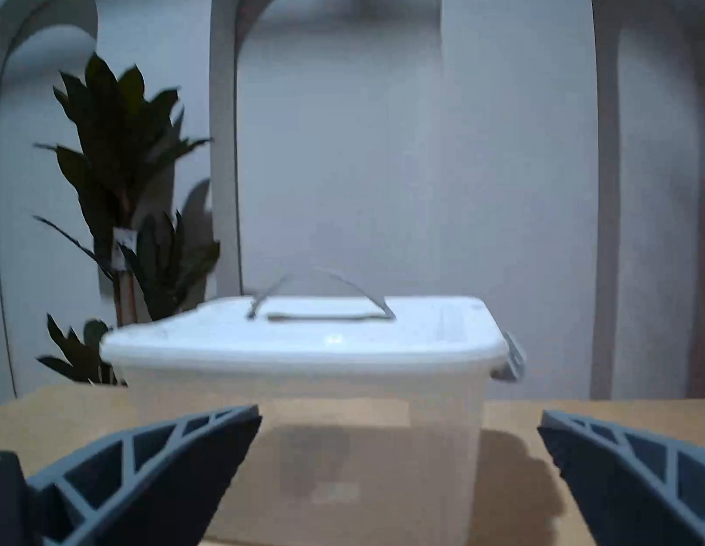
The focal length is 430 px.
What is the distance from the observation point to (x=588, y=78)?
1.277m

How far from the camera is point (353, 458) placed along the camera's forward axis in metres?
0.294

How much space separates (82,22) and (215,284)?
1410 mm

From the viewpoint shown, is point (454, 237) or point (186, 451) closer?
point (186, 451)

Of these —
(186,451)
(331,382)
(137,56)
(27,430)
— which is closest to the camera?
(186,451)

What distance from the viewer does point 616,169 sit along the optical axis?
1.454 m

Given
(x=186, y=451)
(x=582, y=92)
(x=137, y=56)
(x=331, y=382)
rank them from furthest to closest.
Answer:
(x=137, y=56)
(x=582, y=92)
(x=331, y=382)
(x=186, y=451)

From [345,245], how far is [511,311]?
662 millimetres

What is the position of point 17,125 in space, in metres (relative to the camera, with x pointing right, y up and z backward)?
(-1.635, 0.722, -1.915)

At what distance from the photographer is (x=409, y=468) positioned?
28.8cm

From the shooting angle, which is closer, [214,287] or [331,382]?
[331,382]

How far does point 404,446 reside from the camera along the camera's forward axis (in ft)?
0.935

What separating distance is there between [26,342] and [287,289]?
139.2 cm

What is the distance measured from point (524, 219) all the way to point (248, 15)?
4.418 feet

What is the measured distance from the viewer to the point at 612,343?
4.865 feet

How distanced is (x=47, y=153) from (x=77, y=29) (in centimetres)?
58.3

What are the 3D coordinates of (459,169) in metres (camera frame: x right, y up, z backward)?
(0.349, 0.345, -1.377)

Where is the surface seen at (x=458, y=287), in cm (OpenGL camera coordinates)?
(35.1, -4.7, -140.3)

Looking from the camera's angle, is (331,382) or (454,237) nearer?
(331,382)

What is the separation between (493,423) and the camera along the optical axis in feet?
1.793

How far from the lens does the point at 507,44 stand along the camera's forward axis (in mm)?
1321

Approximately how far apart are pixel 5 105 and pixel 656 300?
308.1cm

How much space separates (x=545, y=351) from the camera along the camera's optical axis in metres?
1.356
